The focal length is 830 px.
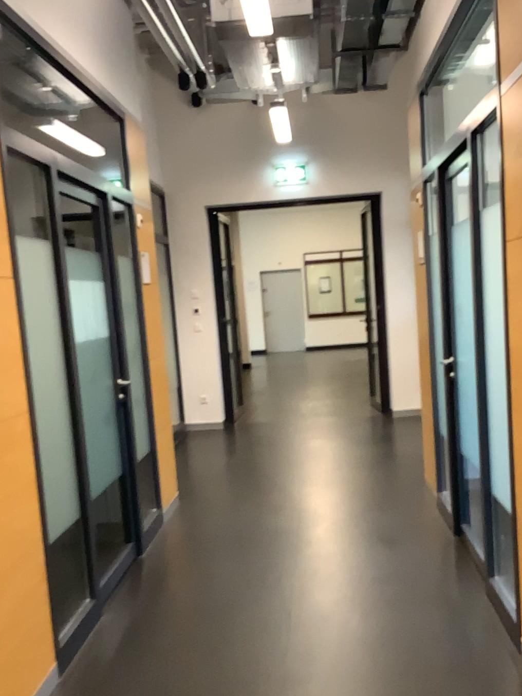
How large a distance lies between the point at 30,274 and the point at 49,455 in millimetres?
757

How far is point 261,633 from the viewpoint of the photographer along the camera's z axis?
11.4ft

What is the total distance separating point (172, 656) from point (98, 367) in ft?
5.62

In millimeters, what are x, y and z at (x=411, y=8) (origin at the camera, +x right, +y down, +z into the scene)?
(831, -1867, 4668)

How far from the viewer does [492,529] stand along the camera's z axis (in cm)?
397

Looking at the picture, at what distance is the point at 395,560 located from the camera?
430 centimetres

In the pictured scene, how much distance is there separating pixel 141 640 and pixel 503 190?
7.70ft

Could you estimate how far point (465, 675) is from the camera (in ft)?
9.67

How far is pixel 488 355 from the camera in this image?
3.45m

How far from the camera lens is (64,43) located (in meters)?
3.98

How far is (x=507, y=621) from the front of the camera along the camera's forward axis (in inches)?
133

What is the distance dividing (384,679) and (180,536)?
84.8 inches

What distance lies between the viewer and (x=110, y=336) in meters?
4.66

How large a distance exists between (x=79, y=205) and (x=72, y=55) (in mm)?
701

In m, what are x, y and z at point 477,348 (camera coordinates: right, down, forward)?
(0.94, 0.00, 3.60)

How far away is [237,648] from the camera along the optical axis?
335cm

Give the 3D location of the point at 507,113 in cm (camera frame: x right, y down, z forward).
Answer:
(80, -76, 272)
